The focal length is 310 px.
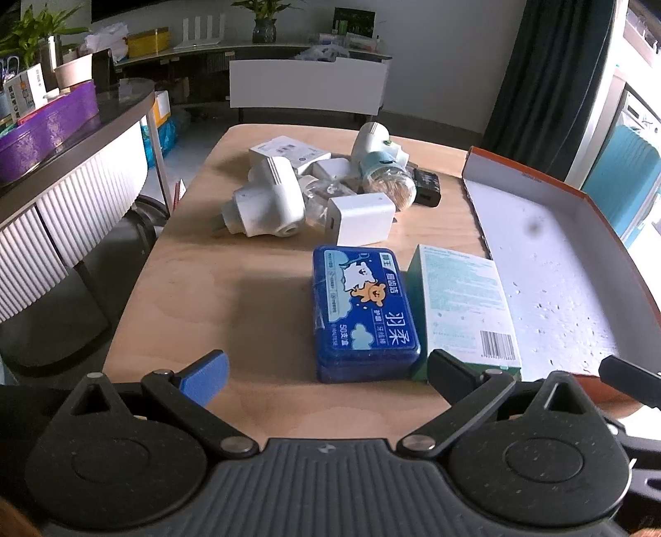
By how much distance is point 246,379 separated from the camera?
0.17m

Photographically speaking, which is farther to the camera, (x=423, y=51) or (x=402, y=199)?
(x=423, y=51)

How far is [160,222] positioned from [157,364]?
28.52 inches

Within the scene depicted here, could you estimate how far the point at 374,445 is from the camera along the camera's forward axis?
0.06m

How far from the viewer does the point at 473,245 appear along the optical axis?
0.910 feet

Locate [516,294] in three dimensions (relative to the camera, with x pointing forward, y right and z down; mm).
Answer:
(237, 160, 7)

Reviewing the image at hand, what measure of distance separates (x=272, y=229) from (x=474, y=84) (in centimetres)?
160.8

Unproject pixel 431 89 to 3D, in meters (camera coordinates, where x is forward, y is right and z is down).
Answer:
(1.295, 0.507, -0.999)

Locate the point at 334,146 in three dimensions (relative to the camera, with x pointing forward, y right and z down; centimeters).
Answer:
(38.9, 0.4, -18.8)

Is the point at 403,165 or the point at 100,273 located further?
the point at 100,273

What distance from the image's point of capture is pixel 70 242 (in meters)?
0.35

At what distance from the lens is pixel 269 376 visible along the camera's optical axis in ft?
0.56

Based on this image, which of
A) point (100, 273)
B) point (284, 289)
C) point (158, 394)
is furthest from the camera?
point (100, 273)

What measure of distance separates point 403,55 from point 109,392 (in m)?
1.63

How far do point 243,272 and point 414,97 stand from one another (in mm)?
1553

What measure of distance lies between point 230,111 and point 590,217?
1.51m

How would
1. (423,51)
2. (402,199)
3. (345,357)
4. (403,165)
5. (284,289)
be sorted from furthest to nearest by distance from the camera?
(423,51) > (403,165) > (402,199) > (284,289) > (345,357)

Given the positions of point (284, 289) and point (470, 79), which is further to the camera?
point (470, 79)

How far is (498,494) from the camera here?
42 mm

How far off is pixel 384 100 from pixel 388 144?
1.33m

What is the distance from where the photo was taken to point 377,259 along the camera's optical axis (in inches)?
7.88

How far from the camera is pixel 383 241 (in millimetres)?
264

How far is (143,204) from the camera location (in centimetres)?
78.8
